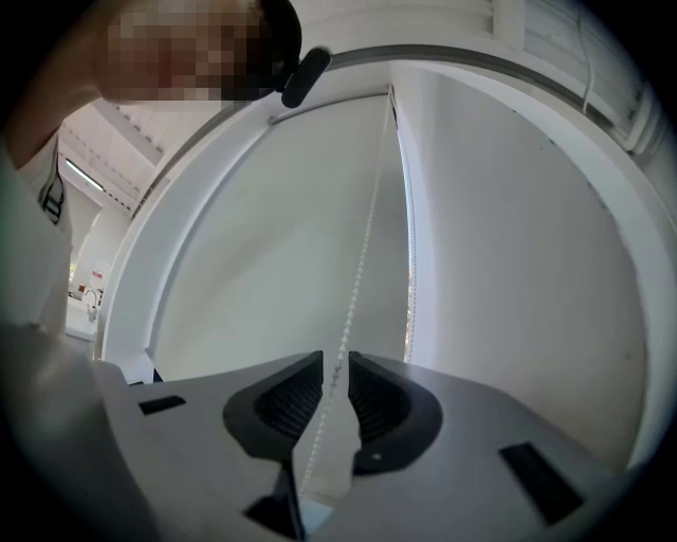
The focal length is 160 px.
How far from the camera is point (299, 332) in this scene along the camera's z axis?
8.40 inches

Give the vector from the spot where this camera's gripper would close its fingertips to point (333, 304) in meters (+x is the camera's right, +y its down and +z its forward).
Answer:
(-0.002, -0.010, 0.111)

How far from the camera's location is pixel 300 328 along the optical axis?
0.215 m

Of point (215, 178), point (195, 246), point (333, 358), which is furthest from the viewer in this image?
point (215, 178)

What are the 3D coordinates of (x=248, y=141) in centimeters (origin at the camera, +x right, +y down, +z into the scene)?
(-51.8, -74.0, 67.4)

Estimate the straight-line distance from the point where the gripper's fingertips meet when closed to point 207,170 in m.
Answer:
0.872

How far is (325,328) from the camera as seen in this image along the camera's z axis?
0.679 ft

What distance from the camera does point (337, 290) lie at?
0.223 metres

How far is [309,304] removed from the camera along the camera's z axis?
22.7 centimetres

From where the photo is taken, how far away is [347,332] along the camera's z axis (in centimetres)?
19.8

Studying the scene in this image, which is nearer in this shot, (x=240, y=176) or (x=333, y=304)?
(x=333, y=304)

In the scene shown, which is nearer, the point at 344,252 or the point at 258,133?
the point at 344,252

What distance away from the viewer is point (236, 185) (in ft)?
1.573

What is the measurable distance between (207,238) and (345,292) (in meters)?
0.456

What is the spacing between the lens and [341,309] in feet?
0.695

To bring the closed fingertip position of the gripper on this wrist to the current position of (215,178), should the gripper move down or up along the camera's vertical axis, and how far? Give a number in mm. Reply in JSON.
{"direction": "up", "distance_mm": 486}

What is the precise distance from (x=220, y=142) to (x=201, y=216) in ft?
1.366

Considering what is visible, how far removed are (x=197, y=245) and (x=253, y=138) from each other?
0.756 m

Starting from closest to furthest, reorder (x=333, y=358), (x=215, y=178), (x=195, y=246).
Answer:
(x=333, y=358)
(x=195, y=246)
(x=215, y=178)

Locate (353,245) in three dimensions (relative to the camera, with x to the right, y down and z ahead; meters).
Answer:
(0.021, -0.044, 0.246)

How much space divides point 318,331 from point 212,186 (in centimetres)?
79.2

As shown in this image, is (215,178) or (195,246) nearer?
(195,246)

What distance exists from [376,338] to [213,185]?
33.72 inches

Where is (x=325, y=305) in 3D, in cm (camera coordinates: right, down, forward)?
(-2.1, 4.5, 22.0)

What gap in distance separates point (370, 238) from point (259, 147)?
78.5 centimetres

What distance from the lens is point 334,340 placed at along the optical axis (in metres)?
0.198
